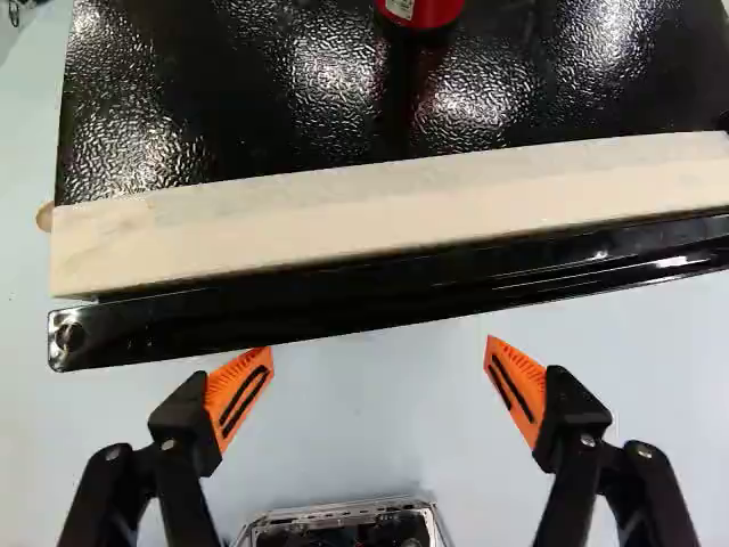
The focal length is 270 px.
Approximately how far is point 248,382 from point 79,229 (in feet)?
0.395

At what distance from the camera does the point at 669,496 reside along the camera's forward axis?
3.27 inches

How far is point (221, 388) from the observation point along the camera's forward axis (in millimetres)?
129

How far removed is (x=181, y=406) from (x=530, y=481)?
3.709ft

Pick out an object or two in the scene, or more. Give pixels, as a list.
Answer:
- red can (420, 10)

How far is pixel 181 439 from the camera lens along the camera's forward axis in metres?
0.105

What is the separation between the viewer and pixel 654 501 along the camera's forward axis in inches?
3.22

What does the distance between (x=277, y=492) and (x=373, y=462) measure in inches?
12.16

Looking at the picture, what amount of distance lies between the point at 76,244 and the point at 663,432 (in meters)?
1.519

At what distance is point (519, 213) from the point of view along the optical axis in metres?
0.150

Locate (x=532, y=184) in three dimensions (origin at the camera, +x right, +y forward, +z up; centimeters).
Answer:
(8.9, 15.3, 5.7)

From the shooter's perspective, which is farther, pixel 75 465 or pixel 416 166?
pixel 75 465

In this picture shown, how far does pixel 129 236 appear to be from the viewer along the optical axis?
0.139 metres

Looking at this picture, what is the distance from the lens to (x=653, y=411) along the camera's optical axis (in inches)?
36.84

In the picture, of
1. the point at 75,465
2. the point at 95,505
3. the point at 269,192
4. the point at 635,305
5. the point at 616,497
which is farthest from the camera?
the point at 635,305

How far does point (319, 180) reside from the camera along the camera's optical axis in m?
0.147

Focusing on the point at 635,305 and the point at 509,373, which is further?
the point at 635,305

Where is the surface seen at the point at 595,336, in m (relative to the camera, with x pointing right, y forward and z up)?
(0.784, 0.961, -0.182)
